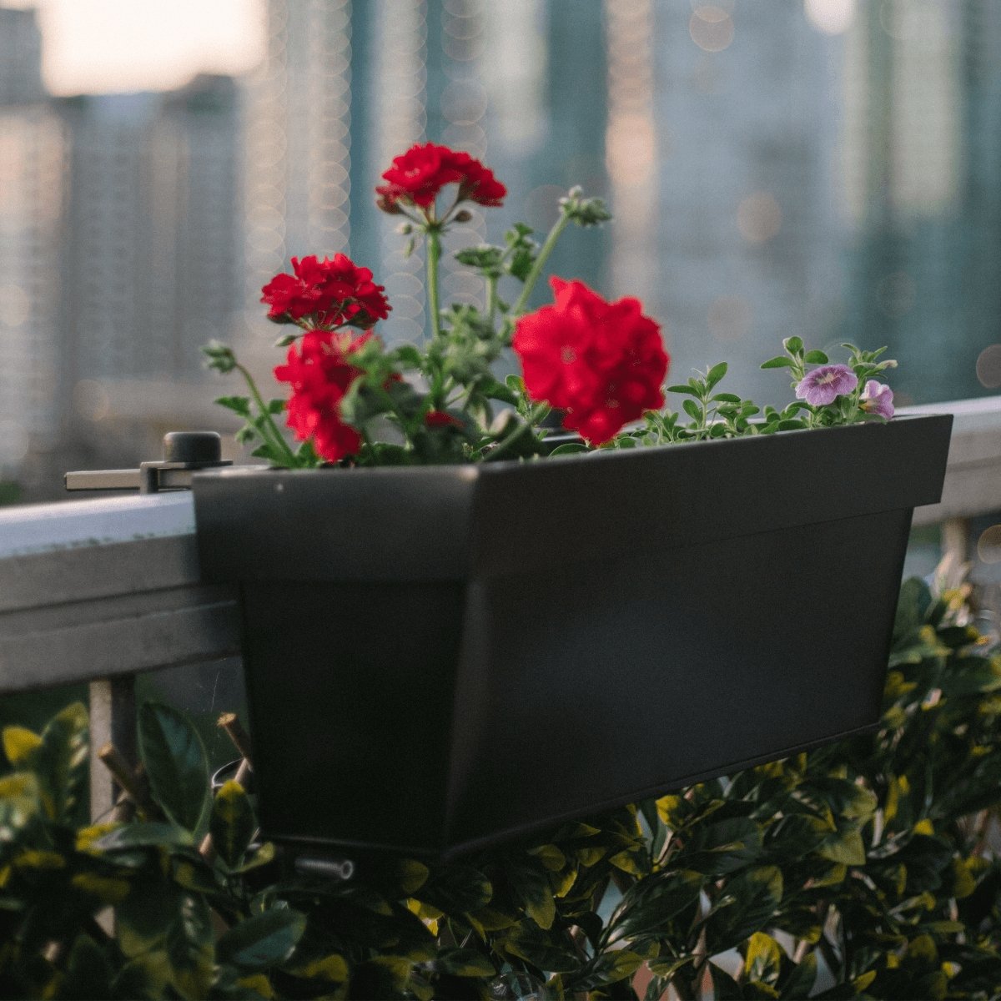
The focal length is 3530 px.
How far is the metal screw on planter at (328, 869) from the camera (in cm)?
171.2
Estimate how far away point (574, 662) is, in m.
1.699
